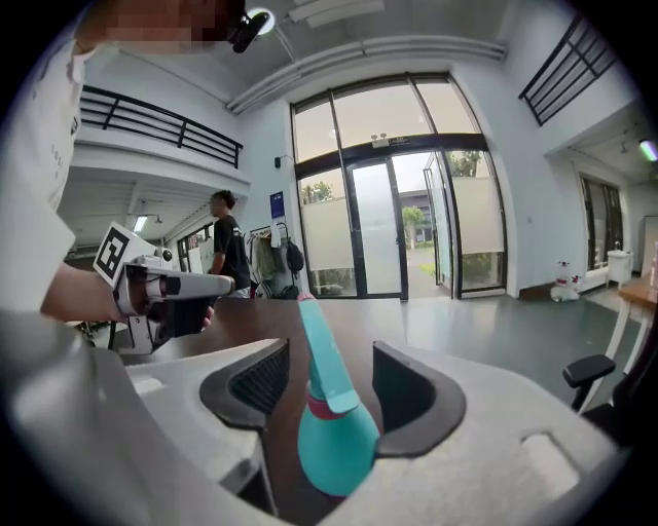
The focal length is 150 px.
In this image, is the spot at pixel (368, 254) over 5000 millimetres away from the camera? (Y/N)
N.
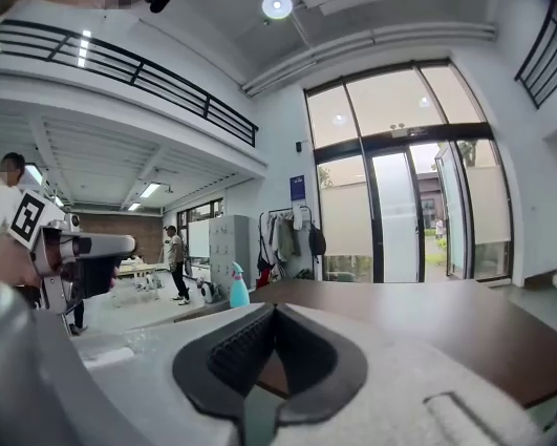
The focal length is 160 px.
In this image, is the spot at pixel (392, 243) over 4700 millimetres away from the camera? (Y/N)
N.
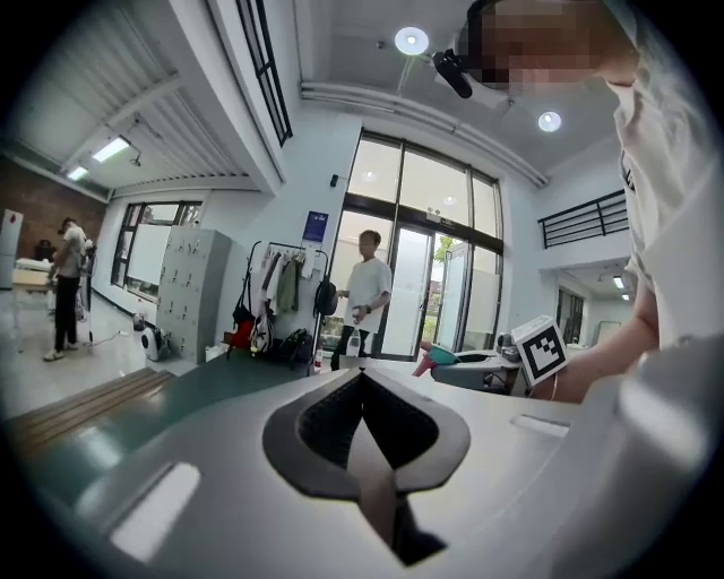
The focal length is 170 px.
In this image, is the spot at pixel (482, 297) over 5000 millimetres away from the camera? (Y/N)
N.
